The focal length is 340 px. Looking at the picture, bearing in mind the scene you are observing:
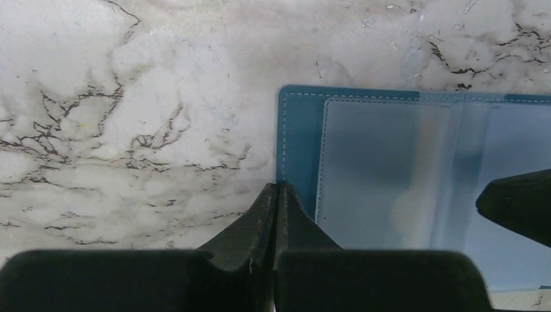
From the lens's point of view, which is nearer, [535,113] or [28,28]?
[28,28]

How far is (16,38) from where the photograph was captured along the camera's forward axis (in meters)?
0.129

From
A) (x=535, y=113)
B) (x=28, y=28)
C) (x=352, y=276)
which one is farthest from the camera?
(x=535, y=113)

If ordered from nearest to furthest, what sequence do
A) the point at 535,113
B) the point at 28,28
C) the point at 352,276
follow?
the point at 352,276 < the point at 28,28 < the point at 535,113

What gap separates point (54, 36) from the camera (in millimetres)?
130

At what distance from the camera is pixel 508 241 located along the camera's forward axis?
0.168 meters

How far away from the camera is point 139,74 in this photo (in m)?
0.136

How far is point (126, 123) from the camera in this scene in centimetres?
14.1

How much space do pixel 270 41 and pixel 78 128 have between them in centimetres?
8.5

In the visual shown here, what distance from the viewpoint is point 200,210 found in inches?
6.09

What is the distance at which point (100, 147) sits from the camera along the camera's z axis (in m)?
0.143

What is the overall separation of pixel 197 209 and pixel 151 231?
0.076 feet

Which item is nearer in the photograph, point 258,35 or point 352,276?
point 352,276

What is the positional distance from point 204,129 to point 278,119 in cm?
3.1

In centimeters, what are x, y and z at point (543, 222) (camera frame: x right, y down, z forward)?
(8.5, 2.1, 10.2)

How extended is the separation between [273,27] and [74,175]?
0.103 meters

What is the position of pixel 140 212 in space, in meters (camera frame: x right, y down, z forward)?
(-0.059, 0.025, 0.153)

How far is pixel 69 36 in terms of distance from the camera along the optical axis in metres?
0.130

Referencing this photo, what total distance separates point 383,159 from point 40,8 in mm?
148

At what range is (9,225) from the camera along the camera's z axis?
0.151 metres

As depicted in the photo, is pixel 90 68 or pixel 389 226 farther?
pixel 389 226

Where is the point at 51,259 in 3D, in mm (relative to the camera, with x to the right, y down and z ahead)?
(-22, 10, 35)

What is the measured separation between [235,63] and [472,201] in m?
0.129
